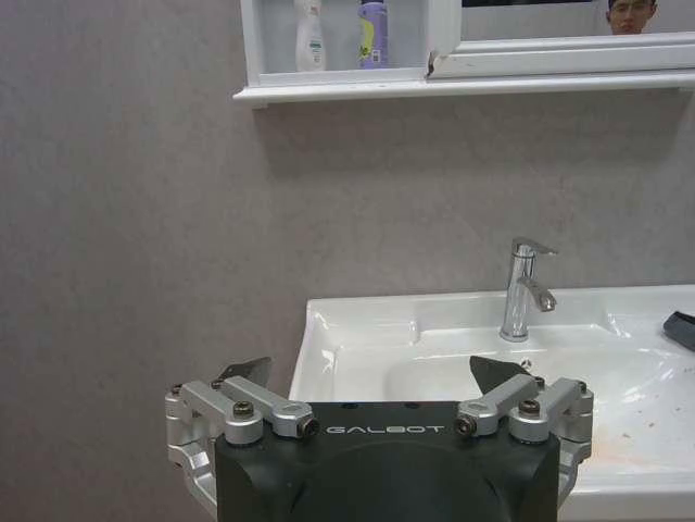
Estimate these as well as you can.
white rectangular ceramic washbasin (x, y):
(456, 337)
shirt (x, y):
no shirt in this image
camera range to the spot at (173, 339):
891 millimeters
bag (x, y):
no bag in this image
